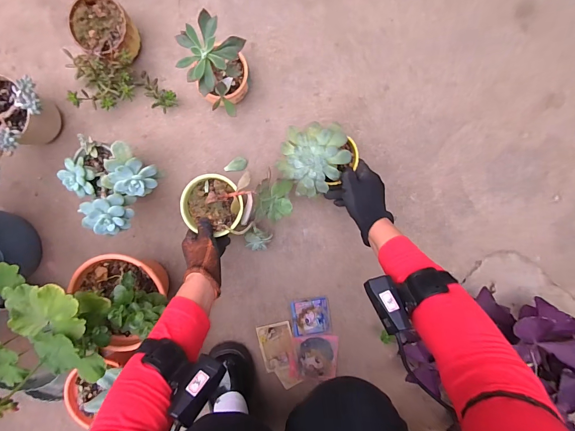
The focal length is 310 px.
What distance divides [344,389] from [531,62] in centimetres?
68.5

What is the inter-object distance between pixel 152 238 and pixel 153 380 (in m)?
0.363

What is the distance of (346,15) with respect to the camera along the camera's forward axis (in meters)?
0.612

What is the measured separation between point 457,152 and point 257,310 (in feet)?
1.686

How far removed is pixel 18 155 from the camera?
0.597 meters

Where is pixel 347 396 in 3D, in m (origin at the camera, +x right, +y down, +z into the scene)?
(0.062, 0.192, 0.328)

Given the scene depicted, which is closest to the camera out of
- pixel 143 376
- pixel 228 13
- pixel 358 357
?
pixel 143 376

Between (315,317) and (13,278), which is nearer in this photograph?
(13,278)

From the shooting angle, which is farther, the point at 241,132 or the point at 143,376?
the point at 241,132

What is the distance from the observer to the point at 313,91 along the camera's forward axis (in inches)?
24.26

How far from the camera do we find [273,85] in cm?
61.9

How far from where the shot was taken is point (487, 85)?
632mm

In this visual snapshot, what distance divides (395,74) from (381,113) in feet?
0.247

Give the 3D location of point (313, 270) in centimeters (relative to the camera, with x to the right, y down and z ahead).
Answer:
(5.1, 11.6, 65.6)

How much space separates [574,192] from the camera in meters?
0.643

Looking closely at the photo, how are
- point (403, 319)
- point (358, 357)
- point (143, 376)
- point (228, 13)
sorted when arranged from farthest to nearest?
point (358, 357), point (228, 13), point (403, 319), point (143, 376)

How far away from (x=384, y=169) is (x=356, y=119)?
113 mm

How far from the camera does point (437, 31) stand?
614mm

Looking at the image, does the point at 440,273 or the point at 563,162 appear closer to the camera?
the point at 440,273

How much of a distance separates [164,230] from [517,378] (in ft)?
1.955

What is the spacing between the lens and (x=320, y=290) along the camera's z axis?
66.1cm

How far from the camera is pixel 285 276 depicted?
65.7 cm

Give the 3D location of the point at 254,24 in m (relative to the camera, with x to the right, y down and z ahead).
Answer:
(-0.069, -0.372, 0.614)
